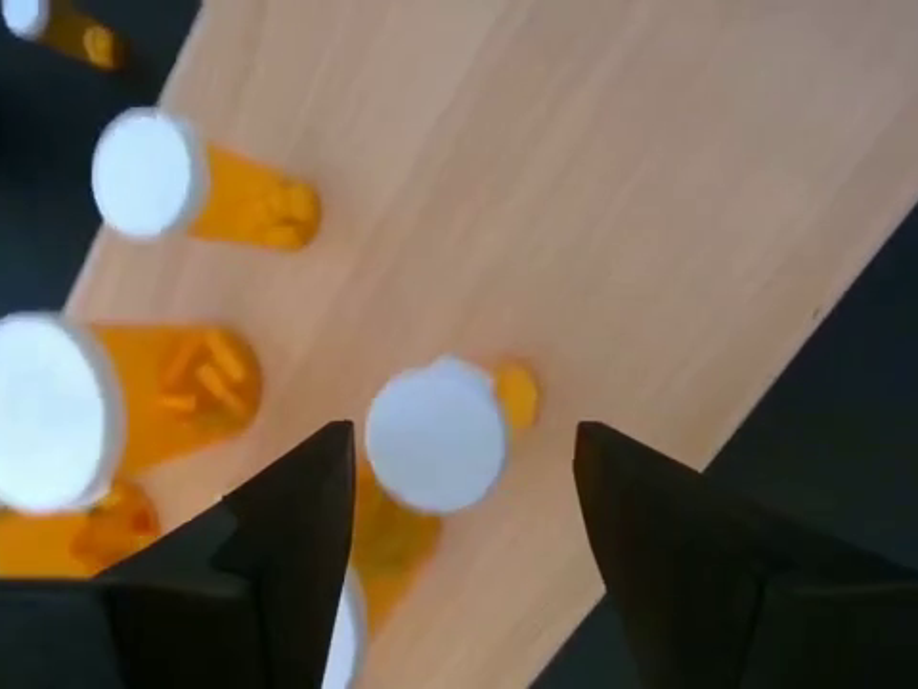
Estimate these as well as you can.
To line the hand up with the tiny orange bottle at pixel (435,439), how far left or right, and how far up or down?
left: 0.006 m, then up: 0.004 m
